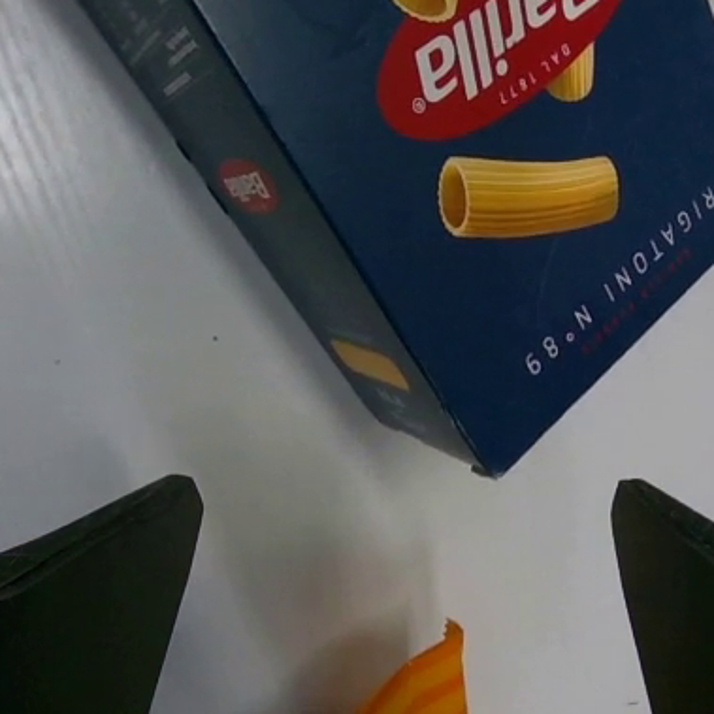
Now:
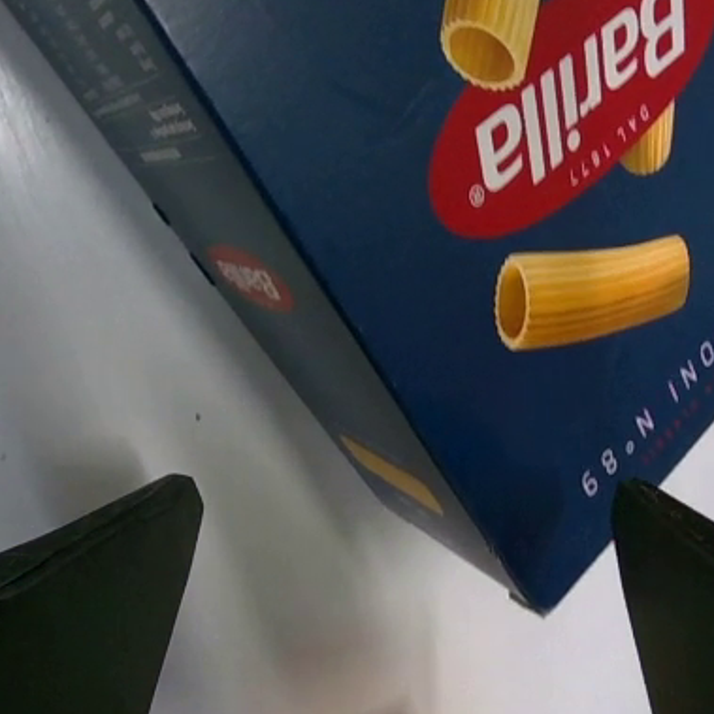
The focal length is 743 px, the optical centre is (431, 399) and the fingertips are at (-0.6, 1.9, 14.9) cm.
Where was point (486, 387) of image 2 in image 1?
[436, 269]
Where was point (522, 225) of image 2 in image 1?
[459, 132]
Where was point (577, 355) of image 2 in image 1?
[515, 249]
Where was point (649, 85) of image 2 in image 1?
[568, 27]
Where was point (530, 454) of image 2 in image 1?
[472, 331]
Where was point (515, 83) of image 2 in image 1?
[447, 18]
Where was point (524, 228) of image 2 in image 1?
[461, 136]
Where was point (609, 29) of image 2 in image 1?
out of view
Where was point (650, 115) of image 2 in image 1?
[571, 52]
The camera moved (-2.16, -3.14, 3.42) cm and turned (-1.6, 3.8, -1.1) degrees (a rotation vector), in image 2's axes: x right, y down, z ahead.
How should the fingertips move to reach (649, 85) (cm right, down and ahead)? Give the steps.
In image 1: (568, 27)
Lens distortion: small
Corrected for the turn = (568, 27) rotated by (1.6, -3.8, 1.1) degrees = (526, 7)
Shift in x = 526 - 649 = -123 px
Pixels from centre = 526 - 431 = 95 px
Depth = (focal length × move right - pixels from centre × move ahead) / shift = (743 × (-2.16) - 95 × 3.42) / (-123) = (-1604.88 - 324.9) / (-123) = -1929.78 / (-123) = 15.7 cm
Right of the camera = (x - centre x) × depth / focal length = (649 - 431) × 15.7 / 743 = 4.6 cm
Down from the camera = (y - centre y) × depth / focal length = (85 - 399) × 15.7 / 743 = -6.6 cm
From the fingertips = (right, down, depth) - fingertips = (4.6, -6.6, 15.7) - (-0.6, 1.9, 14.9) = (5.2, -8.5, 0.8) cm
Would the fingertips close on that exact spot? no
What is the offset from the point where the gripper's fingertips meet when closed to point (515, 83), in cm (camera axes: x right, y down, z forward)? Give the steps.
In image 1: (447, 18)
Lens distortion: small
Corrected for the turn = (447, 18) rotated by (1.6, -3.8, 1.1) degrees = (405, -9)
Shift in x = 405 - 515 = -110 px
Pixels from centre = 405 - 431 = -26 px
Depth = (focal length × move right - pixels from centre × move ahead) / shift = (743 × (-2.16) - (-26) × 3.42) / (-110) = (-1604.88 - (-88.92)) / (-110) = -1515.96 / (-110) = 13.8 cm
Right of the camera = (x - centre x) × depth / focal length = (515 - 431) × 13.8 / 743 = 1.6 cm
Down from the camera = (y - centre y) × depth / focal length = (83 - 399) × 13.8 / 743 = -5.9 cm
From the fingertips = (right, down, depth) - fingertips = (1.6, -5.9, 13.8) - (-0.6, 1.9, 14.9) = (2.2, -7.8, -1.1) cm
Would the fingertips close on that exact spot? no
